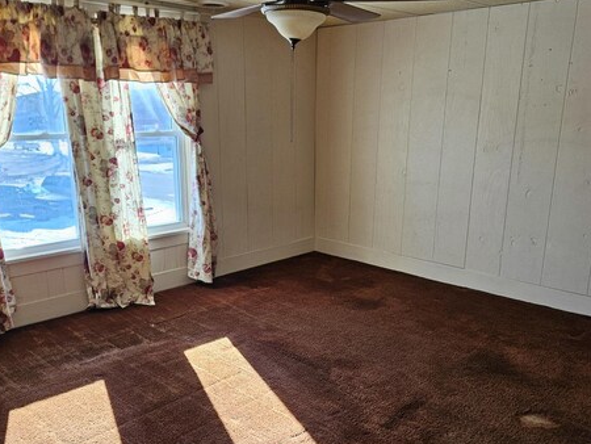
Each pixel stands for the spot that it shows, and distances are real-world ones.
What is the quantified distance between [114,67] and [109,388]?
229cm

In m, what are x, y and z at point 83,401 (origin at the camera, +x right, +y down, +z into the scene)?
(-1.16, 0.98, 2.95)

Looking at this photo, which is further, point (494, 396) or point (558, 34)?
point (558, 34)

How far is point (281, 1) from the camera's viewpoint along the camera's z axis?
250 centimetres

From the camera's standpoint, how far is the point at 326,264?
18.3ft

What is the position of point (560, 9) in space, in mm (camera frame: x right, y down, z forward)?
(1887, -1510, 4089)

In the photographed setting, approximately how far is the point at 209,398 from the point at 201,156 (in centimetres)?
228

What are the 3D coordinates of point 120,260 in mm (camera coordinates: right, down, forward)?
(-1375, 305, 4286)

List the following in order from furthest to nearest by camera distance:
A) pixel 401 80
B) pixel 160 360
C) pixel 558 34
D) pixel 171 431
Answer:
pixel 401 80 → pixel 558 34 → pixel 160 360 → pixel 171 431

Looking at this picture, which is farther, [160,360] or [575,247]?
[575,247]

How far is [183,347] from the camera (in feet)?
11.9

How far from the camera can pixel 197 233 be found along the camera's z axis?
473 cm

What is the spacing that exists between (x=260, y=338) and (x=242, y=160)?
6.41ft

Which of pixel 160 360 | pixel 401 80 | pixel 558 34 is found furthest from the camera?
pixel 401 80

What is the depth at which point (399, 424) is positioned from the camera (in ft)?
9.09

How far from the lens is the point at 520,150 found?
443cm

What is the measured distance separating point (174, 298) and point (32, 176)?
1.44 meters

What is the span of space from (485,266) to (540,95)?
4.70 ft

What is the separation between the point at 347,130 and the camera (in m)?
5.59

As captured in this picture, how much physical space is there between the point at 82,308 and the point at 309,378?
2.02m

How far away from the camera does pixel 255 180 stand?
532 centimetres

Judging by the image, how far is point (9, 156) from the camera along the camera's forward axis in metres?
3.77

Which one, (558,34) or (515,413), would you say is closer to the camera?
(515,413)
